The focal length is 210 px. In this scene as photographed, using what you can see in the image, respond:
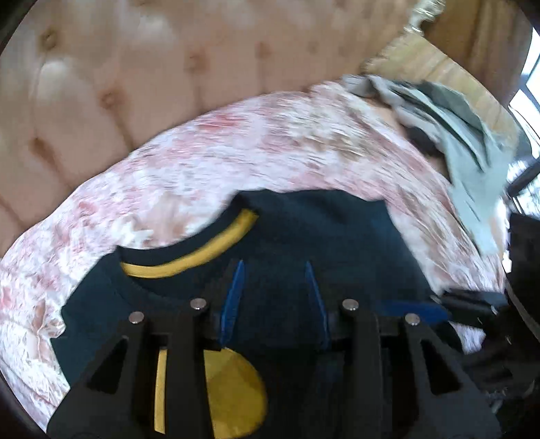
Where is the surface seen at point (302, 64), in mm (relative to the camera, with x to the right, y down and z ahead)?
(67, -326, 358)

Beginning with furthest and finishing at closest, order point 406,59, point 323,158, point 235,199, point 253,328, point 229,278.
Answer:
point 406,59
point 323,158
point 235,199
point 253,328
point 229,278

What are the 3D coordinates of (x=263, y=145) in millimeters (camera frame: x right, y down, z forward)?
(-8, -99, 271)

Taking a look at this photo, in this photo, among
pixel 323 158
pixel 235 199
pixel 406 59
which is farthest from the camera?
pixel 406 59

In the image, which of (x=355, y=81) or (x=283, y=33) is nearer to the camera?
(x=283, y=33)

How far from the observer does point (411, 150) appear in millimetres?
306

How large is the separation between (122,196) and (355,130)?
370mm

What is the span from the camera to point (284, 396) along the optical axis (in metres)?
0.106

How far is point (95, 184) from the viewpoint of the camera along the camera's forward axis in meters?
0.218

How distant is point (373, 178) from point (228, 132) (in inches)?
8.54

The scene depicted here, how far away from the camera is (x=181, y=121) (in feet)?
1.022

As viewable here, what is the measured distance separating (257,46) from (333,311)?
0.393m

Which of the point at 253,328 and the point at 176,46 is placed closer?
the point at 253,328

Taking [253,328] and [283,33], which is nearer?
[253,328]

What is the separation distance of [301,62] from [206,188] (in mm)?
350

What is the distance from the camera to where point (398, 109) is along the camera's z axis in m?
0.335

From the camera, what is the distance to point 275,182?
0.232 metres

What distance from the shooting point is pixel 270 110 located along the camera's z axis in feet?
1.116

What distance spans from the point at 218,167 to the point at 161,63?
0.186 metres

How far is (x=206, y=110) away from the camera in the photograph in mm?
327

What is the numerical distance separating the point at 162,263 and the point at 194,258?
0.096 ft

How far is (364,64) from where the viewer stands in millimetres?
437

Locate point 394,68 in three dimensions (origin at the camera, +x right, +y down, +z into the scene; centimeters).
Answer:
(35.7, -43.1, 41.2)
